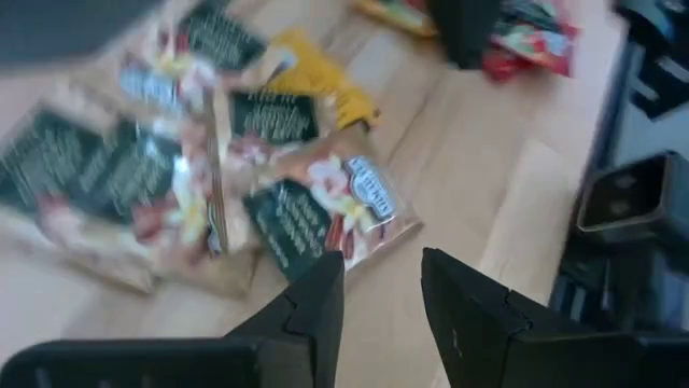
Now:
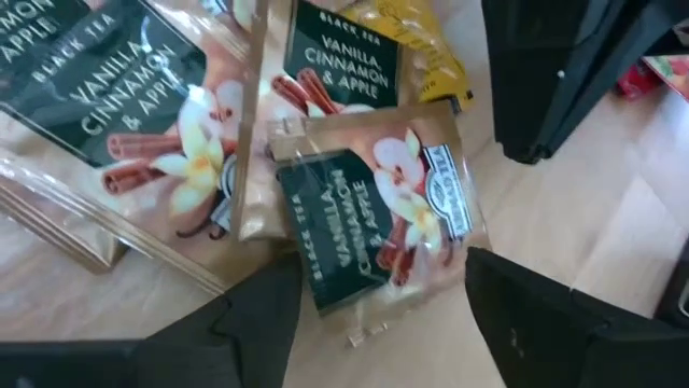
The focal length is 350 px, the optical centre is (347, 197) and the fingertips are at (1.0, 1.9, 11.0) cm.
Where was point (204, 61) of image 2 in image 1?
[179, 147]
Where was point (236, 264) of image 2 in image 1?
[231, 271]
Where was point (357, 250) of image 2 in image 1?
[309, 242]
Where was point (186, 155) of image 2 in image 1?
[182, 209]
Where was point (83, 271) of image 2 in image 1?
[134, 299]
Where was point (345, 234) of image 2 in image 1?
[298, 233]
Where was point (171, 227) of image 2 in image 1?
[184, 258]
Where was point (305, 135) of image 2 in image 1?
[255, 176]
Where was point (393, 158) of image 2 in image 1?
[322, 174]
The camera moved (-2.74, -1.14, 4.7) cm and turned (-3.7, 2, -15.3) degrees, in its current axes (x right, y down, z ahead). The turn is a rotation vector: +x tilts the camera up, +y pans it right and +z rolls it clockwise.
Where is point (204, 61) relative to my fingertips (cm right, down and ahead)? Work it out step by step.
Match in image 1: (179, 147)
Lens distortion: small
Corrected for the turn = (179, 147) rotated by (3.7, -2, 15.3) degrees = (184, 77)
Shift in x = 184 - 204 = -20 px
Pixels from centre = 184 - 347 = -163 px
Depth = (focal length * move right - pixels from centre * move ahead) / shift = (350 * (-2.74) - (-163) * 4.7) / (-20) = (-959 - (-766.1)) / (-20) = -192.9 / (-20) = 9.6 cm
Right of the camera = (x - centre x) * depth / focal length = (204 - 347) * 9.6 / 350 = -3.9 cm
Down from the camera = (y - centre y) * depth / focal length = (61 - 197) * 9.6 / 350 = -3.7 cm
Offset = (right, down, depth) - fingertips = (-3.9, -3.7, 9.6) - (1.0, 1.9, 11.0) = (-4.9, -5.6, -1.4) cm
Is that point where the fingertips would close? no
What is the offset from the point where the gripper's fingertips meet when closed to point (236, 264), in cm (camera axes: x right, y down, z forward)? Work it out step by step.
Match in image 1: (231, 271)
Lens distortion: small
Corrected for the turn = (231, 271) rotated by (3.7, -2, 15.3) degrees = (206, 214)
Shift in y = 214 - 264 = -50 px
Pixels from centre = 214 - 197 = 17 px
Depth = (focal length * move down - pixels from centre * move ahead) / shift = (350 * (-1.14) - 17 * 4.7) / (-50) = (-399 - 79.9) / (-50) = -478.9 / (-50) = 9.6 cm
Right of the camera = (x - centre x) * depth / focal length = (236 - 347) * 9.6 / 350 = -3.0 cm
Down from the camera = (y - centre y) * depth / focal length = (264 - 197) * 9.6 / 350 = 1.8 cm
Offset = (right, down, depth) - fingertips = (-3.0, 1.8, 9.6) - (1.0, 1.9, 11.0) = (-4.0, -0.1, -1.4) cm
Is that point where the fingertips would close? maybe
